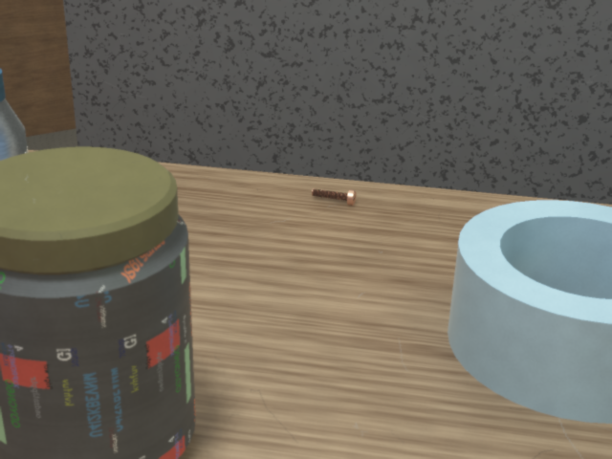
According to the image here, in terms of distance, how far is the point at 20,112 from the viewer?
303.7 centimetres

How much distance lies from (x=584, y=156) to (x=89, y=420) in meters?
0.70

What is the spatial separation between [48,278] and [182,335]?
5.7 cm

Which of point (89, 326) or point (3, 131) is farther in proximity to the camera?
point (3, 131)

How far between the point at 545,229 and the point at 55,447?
0.25 meters

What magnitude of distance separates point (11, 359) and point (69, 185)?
59 mm

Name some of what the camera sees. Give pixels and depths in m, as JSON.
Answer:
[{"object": "bolt", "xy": [336, 195], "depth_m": 0.530}]

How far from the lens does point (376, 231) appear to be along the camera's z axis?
0.50 meters

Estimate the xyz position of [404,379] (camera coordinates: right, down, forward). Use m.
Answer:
(0.043, 0.065, 0.375)

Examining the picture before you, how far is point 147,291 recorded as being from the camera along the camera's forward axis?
0.28m

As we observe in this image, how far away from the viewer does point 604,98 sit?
0.85 metres

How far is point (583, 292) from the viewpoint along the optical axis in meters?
0.43

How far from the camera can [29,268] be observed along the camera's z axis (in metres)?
0.26

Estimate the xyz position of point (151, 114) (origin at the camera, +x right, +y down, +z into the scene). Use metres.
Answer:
(-0.168, -0.126, 0.939)

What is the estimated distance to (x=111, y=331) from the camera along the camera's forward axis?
0.27 meters

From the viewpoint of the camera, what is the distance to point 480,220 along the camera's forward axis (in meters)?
0.41

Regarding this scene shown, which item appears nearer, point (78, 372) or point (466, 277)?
point (78, 372)

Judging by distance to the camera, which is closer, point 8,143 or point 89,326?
point 89,326
